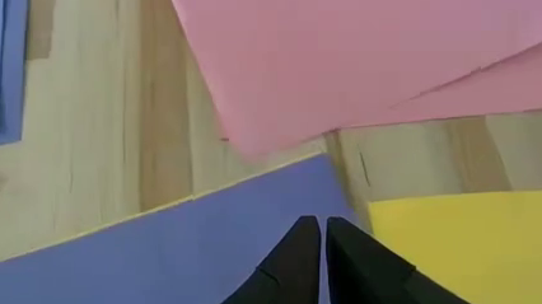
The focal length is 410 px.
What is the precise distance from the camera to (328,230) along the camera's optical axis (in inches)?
3.66

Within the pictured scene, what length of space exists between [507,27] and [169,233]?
25.4 centimetres

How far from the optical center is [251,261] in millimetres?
213

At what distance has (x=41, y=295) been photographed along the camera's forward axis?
208mm

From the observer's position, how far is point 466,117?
0.811 ft

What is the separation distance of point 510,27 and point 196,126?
219 millimetres

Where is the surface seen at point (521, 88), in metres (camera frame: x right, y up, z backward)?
(0.158, 0.040, -0.255)

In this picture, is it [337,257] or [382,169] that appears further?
[382,169]

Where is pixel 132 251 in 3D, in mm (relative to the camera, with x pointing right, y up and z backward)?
(-72, -52, -216)

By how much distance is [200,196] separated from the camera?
0.229m

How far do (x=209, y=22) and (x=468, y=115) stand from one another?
176 mm

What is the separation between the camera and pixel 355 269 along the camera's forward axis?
0.074m

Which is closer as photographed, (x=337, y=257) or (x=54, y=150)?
(x=337, y=257)

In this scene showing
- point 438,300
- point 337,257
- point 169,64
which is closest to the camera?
point 438,300

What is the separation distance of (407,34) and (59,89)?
225 millimetres

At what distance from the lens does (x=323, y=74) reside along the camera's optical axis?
0.260 m

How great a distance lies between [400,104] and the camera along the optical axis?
0.251 meters

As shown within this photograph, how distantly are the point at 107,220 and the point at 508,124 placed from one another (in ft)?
0.786

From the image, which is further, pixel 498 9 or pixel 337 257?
pixel 498 9

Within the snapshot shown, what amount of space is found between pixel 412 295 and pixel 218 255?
0.163 m

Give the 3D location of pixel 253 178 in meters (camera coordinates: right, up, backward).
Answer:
(-0.009, -0.015, -0.232)

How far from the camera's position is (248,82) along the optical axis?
0.258m

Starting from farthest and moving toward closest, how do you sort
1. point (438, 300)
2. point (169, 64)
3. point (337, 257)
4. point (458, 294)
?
point (169, 64), point (458, 294), point (337, 257), point (438, 300)
